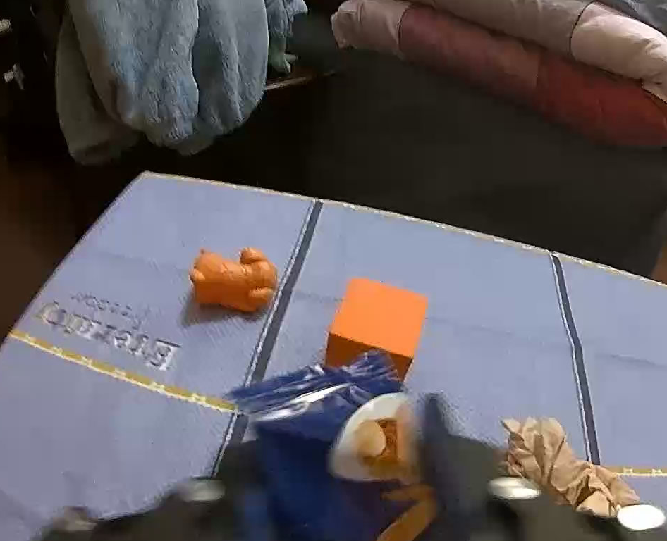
(1) depth from camera for the orange toy bear seen at (233,281)
Measure in metres. A rough figure will do.
Solution: 0.21 metres
(2) Please compare the orange cube seen at (376,326) and the crumpled brown paper seen at (561,463) and say which is nearer to the camera.
Solution: the crumpled brown paper
(3) What's the distance to the point at (579,0) from the camera position (metres)? A rough figure will do.
Solution: 0.39 metres
(4) Any idea how far the crumpled brown paper seen at (561,463) is from the orange cube seen at (376,326) (metres)? A rough figure will do.
Solution: 0.09 metres
(5) Which one's further back, the blue snack bag seen at (350,484) or the point at (78,309)?
Solution: the point at (78,309)
(6) Estimate depth: the point at (295,423). Measure in metres. A rough figure will do.
Solution: 0.10 metres
(7) distance from camera to the point at (209,315) (metres)? A rough figure will do.
Solution: 0.21 metres
